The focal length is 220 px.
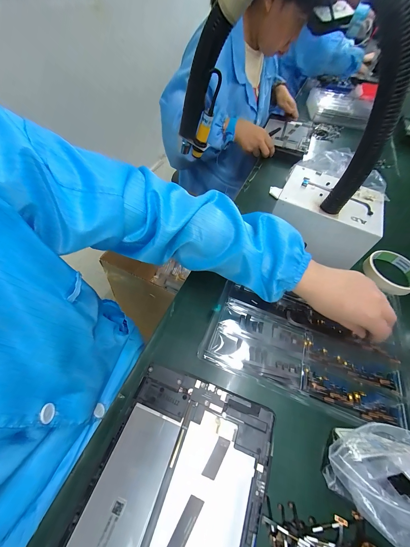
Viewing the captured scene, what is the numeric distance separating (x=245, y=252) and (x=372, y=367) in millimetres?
238

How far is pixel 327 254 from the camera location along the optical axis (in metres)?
0.38

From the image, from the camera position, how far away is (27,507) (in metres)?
0.27

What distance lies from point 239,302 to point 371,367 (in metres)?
0.20

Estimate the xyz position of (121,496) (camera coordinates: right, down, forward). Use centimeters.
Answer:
(-7.4, 19.8, 19.3)

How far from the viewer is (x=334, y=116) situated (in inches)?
30.14

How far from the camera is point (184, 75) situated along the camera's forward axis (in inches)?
21.81

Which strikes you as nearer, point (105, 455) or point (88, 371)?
point (105, 455)

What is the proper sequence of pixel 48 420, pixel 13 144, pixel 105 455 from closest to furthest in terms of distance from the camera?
1. pixel 13 144
2. pixel 105 455
3. pixel 48 420

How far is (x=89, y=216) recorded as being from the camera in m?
0.22

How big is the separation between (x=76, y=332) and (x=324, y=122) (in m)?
0.98

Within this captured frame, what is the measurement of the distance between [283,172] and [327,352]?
0.51m

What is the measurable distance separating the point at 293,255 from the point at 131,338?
0.36 metres

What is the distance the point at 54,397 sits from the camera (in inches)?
9.76

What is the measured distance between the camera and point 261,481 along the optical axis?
0.666 ft

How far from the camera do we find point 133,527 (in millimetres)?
182

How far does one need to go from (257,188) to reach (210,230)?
44.3 cm

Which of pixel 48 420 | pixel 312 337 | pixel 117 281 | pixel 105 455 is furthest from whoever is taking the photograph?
pixel 117 281

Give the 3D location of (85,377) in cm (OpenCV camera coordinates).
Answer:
(-15.4, 13.4, 28.0)

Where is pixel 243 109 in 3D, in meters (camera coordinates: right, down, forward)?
(0.118, -0.504, 0.665)

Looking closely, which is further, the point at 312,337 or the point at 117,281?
the point at 117,281

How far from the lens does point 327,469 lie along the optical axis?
0.23m

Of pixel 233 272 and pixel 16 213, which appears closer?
pixel 16 213
